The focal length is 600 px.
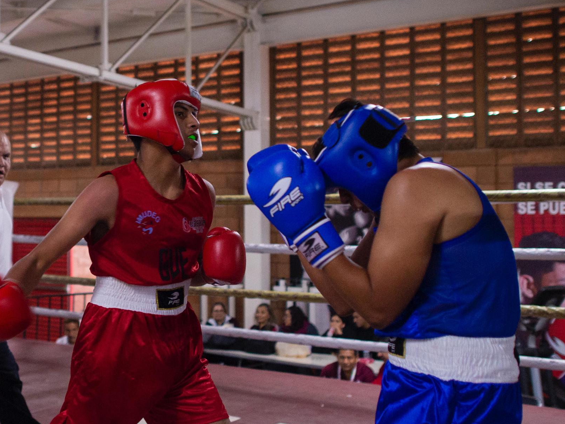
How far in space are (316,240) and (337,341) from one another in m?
1.66

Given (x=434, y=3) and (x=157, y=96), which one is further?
(x=434, y=3)

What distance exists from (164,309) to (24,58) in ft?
14.1

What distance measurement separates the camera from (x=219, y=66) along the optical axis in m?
7.70

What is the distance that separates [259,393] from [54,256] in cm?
151

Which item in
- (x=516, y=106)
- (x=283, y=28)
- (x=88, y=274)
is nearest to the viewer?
(x=516, y=106)

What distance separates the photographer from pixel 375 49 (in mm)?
6773

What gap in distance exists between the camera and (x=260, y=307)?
6.65m

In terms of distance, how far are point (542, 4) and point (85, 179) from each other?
628 cm

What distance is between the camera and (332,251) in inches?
43.0

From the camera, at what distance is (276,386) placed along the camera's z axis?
2852 mm

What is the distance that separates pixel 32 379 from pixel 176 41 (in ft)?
18.9

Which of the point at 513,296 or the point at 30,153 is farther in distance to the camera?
the point at 30,153

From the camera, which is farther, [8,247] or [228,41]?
[228,41]

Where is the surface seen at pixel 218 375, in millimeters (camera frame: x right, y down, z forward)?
(-327, 842, 3091)

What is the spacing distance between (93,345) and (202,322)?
6.06 meters

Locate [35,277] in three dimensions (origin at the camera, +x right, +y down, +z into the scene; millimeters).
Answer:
(-616, 164, 1520)

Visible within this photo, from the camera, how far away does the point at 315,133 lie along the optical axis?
23.3ft

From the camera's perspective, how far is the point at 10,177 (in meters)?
9.47

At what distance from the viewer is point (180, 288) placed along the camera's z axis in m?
1.69

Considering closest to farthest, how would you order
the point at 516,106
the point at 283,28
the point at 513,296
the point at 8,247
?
the point at 513,296
the point at 8,247
the point at 516,106
the point at 283,28

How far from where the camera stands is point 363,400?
258 cm

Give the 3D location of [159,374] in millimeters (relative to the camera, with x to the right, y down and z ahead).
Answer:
(-317, 419, 1562)
